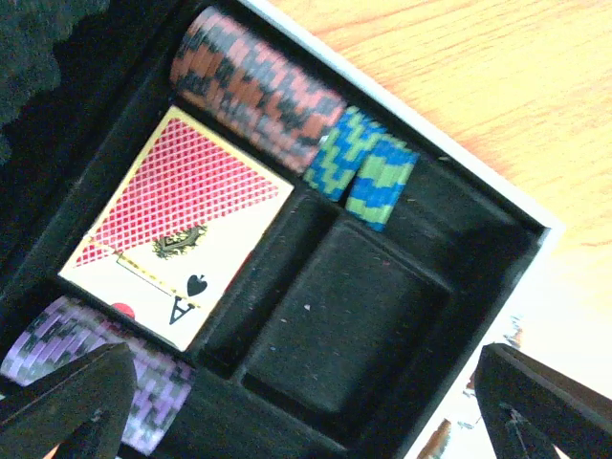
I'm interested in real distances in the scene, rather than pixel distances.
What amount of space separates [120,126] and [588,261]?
0.258m

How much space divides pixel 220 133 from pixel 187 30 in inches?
1.69

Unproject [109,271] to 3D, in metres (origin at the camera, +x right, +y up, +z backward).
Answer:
(-0.085, -0.017, -0.165)

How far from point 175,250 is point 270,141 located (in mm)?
64

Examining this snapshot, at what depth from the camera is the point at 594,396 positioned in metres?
0.064

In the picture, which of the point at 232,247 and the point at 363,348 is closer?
the point at 232,247

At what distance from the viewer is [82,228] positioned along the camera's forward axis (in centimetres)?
16.3

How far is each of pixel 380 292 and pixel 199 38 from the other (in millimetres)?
146

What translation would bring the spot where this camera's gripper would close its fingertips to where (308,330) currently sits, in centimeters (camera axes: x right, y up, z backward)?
(0.2, -1.8, -10.1)

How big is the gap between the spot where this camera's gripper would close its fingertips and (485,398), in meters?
0.045

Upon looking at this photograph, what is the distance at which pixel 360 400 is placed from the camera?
0.198 meters

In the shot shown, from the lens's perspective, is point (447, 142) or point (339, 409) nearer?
point (447, 142)

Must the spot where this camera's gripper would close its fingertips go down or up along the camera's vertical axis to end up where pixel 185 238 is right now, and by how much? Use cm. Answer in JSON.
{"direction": "up", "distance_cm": 3.1}

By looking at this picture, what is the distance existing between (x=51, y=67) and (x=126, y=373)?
0.112 meters

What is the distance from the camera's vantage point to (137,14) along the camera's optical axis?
0.143 m

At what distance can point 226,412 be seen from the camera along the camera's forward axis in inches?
7.30

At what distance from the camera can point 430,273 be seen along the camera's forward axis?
0.187 meters

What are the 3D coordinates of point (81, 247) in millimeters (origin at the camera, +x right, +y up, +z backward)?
(-97, -7, -163)

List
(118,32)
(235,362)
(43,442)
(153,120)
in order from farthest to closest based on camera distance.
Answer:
(235,362) → (153,120) → (118,32) → (43,442)

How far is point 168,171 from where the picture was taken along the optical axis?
164mm

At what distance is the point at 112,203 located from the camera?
0.163 metres

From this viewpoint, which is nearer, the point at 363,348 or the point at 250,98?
the point at 250,98

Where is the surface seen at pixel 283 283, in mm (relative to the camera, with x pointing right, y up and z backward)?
(-10, -27, -193)

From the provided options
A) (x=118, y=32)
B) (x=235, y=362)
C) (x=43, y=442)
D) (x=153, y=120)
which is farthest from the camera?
(x=235, y=362)

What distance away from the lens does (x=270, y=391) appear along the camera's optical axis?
0.626 ft

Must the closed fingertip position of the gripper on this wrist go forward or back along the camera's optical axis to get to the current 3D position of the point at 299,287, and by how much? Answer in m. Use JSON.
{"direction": "forward", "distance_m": 0.090}

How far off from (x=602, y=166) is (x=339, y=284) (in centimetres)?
16.8
